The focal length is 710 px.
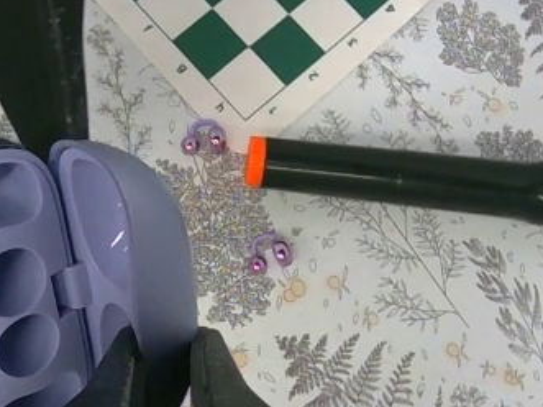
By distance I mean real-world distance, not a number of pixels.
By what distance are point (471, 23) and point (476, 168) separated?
0.391 ft

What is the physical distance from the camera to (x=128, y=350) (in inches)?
4.81

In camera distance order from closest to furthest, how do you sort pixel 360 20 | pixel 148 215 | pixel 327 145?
pixel 148 215 → pixel 327 145 → pixel 360 20

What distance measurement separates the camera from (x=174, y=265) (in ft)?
0.420

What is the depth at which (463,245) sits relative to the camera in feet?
1.612

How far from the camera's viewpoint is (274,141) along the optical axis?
454 mm

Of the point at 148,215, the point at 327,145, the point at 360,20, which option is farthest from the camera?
the point at 360,20

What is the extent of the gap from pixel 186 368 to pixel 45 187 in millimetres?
43

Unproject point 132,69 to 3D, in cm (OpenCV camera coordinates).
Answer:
(-9.5, -9.0, 47.8)

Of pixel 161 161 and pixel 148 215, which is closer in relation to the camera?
pixel 148 215

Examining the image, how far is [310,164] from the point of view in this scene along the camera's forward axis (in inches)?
17.79

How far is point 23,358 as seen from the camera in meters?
0.134

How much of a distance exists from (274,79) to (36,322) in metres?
0.377

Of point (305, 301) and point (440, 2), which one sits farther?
point (440, 2)

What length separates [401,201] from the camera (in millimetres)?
464

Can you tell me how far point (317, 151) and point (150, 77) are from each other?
0.124 m

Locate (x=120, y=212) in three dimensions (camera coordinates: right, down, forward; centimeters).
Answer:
(-2.7, 0.2, 12.2)

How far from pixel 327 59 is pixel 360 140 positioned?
0.060m

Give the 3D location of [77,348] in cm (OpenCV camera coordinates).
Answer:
(-4.0, 3.0, 14.0)

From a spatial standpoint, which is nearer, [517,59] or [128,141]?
[128,141]

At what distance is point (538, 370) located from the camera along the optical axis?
482mm

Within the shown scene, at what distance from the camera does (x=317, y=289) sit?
46.8cm

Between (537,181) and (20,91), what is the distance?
0.378 meters
